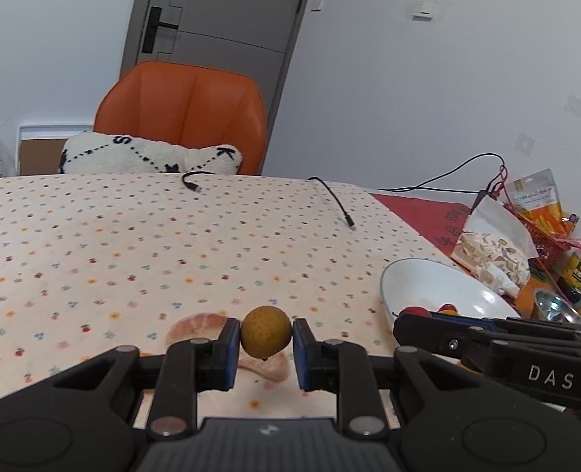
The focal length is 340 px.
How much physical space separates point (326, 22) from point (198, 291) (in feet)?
5.28

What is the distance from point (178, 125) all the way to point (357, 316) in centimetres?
77.0

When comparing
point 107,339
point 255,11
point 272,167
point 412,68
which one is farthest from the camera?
point 272,167

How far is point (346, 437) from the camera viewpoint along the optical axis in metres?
0.06

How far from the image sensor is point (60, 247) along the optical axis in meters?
0.27

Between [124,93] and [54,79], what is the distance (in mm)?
797

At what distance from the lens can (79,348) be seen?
0.624ft

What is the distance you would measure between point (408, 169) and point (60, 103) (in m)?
1.52

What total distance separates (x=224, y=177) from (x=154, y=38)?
1.22 meters

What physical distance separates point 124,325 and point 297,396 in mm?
136

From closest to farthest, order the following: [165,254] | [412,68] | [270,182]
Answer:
1. [165,254]
2. [270,182]
3. [412,68]

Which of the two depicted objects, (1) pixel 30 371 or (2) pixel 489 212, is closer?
(1) pixel 30 371

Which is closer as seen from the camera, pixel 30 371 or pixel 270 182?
pixel 30 371

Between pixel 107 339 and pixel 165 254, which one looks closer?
pixel 107 339

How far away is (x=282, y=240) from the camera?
40.6cm

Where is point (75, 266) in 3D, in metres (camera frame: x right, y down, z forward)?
(-0.192, 0.026, 0.258)

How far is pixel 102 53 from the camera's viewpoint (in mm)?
1204

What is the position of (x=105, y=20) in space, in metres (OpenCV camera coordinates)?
(-0.808, -0.985, 1.123)

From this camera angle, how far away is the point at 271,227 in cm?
43.0

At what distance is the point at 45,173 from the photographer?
48.48 inches

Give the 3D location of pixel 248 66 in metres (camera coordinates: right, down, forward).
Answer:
(-0.205, -0.888, 1.601)

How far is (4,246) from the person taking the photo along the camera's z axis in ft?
0.80

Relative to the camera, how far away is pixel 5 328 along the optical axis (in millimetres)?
174
